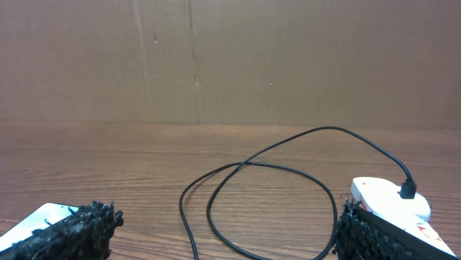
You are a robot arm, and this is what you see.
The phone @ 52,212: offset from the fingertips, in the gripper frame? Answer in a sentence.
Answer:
Measured from the fingertips in gripper coordinates, the phone @ 52,212 lies 27.1 cm left, 19.2 cm down and 19.5 cm forward.
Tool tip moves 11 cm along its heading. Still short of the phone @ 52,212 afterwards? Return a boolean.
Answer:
True
